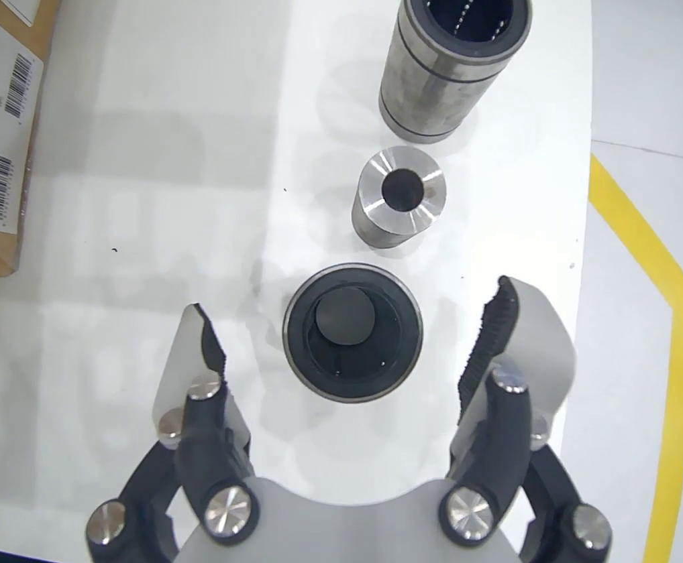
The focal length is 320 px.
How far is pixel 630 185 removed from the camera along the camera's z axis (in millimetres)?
749

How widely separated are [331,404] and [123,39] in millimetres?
241

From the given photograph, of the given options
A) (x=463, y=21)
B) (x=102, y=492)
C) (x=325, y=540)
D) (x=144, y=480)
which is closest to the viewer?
(x=325, y=540)

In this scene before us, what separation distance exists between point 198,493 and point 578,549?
8.0 centimetres

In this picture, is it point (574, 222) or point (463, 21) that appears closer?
point (463, 21)

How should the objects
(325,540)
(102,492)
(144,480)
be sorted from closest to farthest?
(325,540) → (144,480) → (102,492)

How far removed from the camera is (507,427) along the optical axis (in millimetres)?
70

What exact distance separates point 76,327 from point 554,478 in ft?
0.757

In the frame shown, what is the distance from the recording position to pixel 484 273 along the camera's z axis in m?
0.181

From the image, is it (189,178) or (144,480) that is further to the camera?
(189,178)

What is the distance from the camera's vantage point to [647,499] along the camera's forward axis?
717 mm

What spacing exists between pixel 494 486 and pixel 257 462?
15.6 centimetres

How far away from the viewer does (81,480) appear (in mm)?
179

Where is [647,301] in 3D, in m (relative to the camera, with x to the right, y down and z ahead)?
(0.797, 0.050, 0.737)

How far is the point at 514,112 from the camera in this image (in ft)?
0.594

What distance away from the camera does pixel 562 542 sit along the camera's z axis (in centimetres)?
5.8

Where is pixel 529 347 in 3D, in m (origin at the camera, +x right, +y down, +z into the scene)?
(0.051, 0.018, 0.082)

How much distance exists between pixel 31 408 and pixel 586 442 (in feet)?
3.368

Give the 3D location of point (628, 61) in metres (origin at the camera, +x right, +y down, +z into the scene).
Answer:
(0.793, -0.618, 0.775)

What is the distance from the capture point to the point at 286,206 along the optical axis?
7.21 inches

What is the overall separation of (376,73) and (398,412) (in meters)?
0.197

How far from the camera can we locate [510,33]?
0.115 meters
